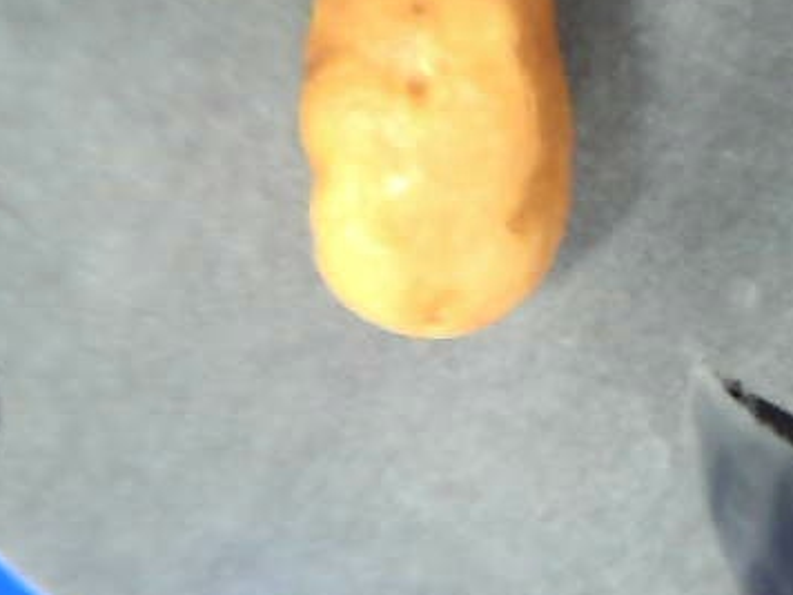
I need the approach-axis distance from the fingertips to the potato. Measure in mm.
75 mm.
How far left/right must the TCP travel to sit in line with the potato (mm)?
Right 15 mm.
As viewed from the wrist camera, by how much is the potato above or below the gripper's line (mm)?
Up 15 mm.
